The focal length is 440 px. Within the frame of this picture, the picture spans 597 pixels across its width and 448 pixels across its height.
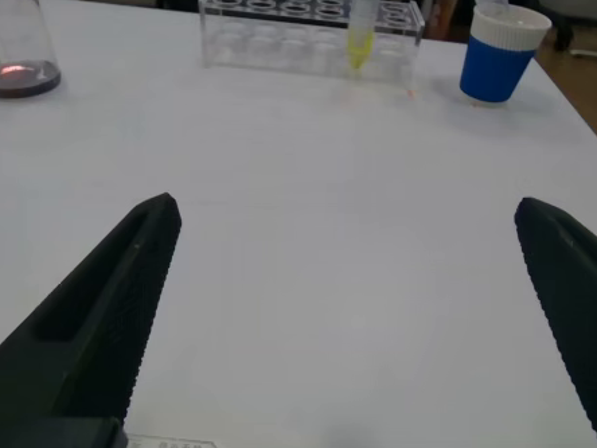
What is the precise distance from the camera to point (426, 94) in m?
0.497

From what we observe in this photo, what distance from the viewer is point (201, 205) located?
33.5 cm

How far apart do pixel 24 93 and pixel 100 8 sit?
25.6cm

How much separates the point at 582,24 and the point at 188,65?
3.587 meters

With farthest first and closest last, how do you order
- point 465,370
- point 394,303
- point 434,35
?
point 434,35 → point 394,303 → point 465,370

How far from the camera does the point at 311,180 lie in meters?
0.365

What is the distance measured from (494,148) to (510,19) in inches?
6.06

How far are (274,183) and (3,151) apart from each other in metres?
0.226

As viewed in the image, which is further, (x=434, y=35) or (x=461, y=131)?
(x=434, y=35)

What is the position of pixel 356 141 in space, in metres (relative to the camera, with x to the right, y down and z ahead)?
(0.056, -0.078, 0.413)

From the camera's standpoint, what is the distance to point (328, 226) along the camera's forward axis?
32.6 centimetres

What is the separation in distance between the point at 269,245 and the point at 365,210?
8.5 cm

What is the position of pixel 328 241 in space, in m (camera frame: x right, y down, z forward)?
(0.022, 0.013, 0.316)

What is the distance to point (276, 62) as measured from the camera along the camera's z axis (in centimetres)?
51.0

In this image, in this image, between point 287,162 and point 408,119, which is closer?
point 287,162

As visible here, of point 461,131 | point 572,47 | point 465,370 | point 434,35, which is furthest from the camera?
point 572,47

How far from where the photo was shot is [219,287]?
28.0 centimetres

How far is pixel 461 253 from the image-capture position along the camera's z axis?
12.40 inches

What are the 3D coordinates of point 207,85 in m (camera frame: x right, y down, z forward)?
(-0.097, -0.149, 0.475)

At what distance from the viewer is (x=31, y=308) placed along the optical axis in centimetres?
25.8

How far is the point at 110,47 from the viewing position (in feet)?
1.733

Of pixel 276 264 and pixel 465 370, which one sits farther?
pixel 276 264

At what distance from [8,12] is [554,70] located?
9.025 feet
